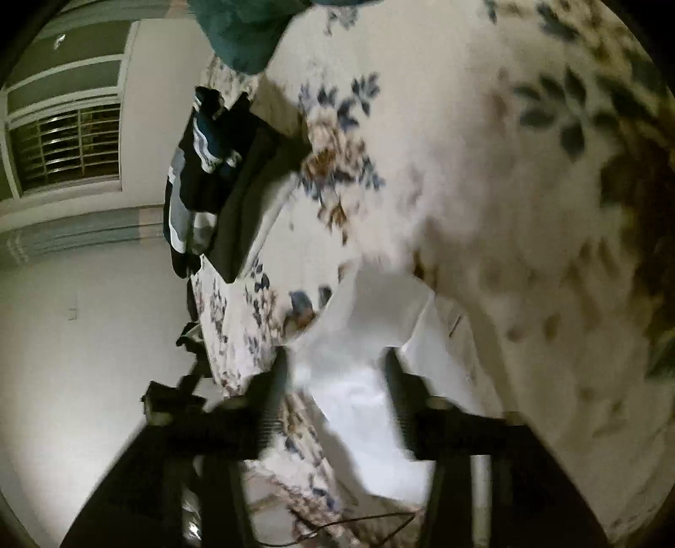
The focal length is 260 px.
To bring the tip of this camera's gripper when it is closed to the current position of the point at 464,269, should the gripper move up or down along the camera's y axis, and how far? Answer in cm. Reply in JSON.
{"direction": "up", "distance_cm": 4.9}

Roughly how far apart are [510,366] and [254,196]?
1.076 ft

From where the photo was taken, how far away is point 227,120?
0.914ft

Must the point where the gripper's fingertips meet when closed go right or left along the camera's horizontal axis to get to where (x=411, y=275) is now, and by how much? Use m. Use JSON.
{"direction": "right", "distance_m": 0.061}

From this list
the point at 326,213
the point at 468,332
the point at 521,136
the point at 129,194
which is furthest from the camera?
the point at 129,194

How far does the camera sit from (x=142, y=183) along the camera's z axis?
1.32 metres

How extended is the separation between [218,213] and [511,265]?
360 mm

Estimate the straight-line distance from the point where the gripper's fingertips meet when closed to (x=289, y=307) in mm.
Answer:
228

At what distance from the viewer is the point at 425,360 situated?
0.17 meters

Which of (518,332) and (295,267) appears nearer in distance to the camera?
(518,332)

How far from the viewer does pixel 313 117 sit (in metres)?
0.26

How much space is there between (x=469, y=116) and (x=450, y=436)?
192 millimetres

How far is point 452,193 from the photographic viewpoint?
0.537 ft

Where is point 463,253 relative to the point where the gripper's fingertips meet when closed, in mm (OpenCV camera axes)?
(92, -60, 36)

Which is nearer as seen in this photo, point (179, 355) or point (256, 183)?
point (256, 183)

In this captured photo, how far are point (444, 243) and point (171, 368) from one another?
2.05m

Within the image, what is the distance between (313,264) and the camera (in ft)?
0.98

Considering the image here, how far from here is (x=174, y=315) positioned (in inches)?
70.05

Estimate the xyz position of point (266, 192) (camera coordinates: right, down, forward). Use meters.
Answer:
(-0.081, -0.122, 0.315)

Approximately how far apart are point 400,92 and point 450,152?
0.08 metres

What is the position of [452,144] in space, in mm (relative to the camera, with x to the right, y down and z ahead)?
(88, -103, 154)

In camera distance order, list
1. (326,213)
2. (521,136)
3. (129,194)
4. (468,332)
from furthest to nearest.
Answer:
1. (129,194)
2. (326,213)
3. (468,332)
4. (521,136)

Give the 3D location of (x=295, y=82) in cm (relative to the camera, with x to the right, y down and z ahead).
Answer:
(-4.8, -28.4, 27.9)

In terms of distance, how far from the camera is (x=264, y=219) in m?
0.34

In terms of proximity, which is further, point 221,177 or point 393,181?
point 221,177

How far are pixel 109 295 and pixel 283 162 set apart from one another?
6.643 feet

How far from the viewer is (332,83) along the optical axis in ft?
0.74
